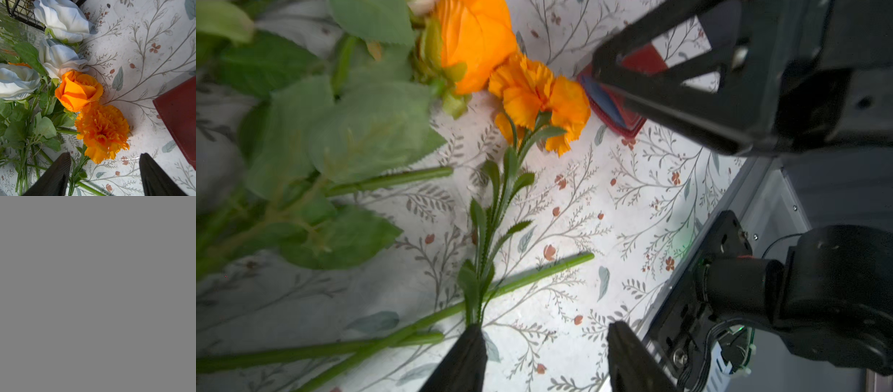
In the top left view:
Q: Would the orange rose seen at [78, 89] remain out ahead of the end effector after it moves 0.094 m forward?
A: No.
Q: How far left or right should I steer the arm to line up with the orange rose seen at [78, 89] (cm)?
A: 3.5 cm left.
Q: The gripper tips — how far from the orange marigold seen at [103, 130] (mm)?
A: 36 mm.
